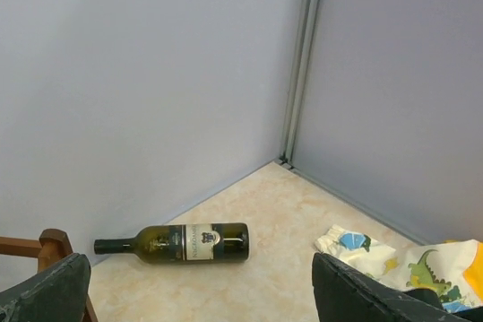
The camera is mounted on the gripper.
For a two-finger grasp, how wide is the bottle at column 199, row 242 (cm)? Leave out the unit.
6.9
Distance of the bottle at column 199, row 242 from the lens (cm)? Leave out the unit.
71.7
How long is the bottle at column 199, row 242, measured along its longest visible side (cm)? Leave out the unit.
29.3
